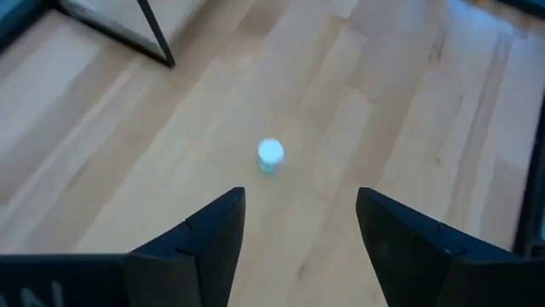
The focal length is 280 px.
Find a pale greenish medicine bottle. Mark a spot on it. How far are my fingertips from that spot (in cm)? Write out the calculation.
Where the fingertips would meet: at (300, 204), depth ≈ 11.0 cm
Pale greenish medicine bottle: at (269, 148), depth ≈ 29.6 cm
Ahead = object depth - fingertip depth = 29.6 - 11.0 = 18.6 cm
Right of the fingertips ≈ -1.6 cm
Down from the fingertips ≈ -2.7 cm
Distance = √(ahead² + right² + down²) = √(18.6² + (-1.6)² + (-2.7)²) = 18.9 cm
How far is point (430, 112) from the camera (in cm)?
40.3
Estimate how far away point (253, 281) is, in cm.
31.1
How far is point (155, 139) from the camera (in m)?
0.352
